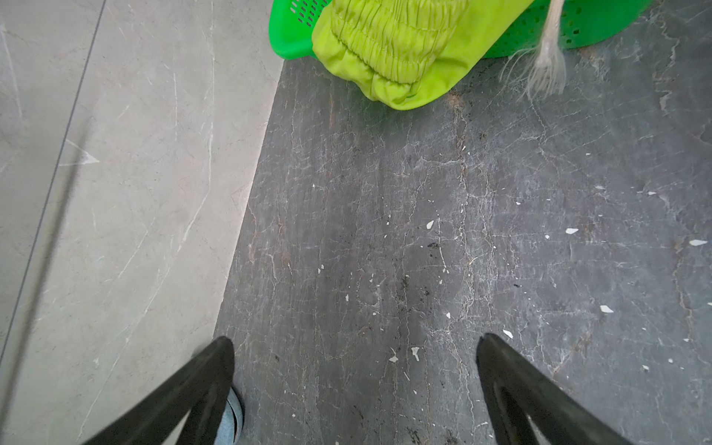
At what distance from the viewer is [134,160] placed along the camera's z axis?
0.34 meters

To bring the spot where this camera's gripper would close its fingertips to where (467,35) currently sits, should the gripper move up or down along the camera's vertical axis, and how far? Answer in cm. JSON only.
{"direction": "up", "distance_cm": 14.9}

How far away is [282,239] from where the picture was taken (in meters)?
0.37

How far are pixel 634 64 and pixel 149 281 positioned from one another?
1.917ft

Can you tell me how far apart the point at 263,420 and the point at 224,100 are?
1.485 ft

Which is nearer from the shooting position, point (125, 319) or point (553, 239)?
point (553, 239)

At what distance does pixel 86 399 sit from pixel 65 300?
0.459 ft

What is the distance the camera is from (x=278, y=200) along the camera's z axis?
0.39 meters

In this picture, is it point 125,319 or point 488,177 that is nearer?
point 488,177

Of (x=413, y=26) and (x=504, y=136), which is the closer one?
(x=413, y=26)

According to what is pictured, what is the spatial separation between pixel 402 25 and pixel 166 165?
1.256 feet

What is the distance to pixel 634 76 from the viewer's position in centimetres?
17.6

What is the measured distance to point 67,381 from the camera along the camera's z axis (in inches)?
12.93

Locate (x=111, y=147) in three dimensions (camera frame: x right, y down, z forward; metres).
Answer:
(-0.320, -0.079, 0.325)

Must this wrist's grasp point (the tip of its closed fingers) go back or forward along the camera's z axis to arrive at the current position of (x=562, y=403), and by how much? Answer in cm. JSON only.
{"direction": "back", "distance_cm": 3.2}

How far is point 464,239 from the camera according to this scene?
223mm

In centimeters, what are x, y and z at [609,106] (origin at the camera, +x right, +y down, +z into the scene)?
(18.4, -7.1, 18.1)

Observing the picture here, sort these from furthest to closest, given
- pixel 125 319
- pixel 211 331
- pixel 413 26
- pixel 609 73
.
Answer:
pixel 211 331 → pixel 125 319 → pixel 609 73 → pixel 413 26

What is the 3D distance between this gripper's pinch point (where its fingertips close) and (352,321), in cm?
19.3

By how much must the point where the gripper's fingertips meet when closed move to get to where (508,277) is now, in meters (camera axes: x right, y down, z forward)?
(0.122, -0.002, 0.105)

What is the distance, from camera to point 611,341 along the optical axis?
16.0 cm

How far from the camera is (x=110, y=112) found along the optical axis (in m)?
0.32

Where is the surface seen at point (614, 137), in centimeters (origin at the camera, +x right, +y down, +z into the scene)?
(18.3, -4.9, 17.6)

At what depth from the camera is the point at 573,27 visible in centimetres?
17.3

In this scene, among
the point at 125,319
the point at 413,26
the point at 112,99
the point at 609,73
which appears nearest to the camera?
the point at 413,26

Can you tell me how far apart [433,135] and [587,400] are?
22.4cm

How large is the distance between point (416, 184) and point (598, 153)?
0.14 meters
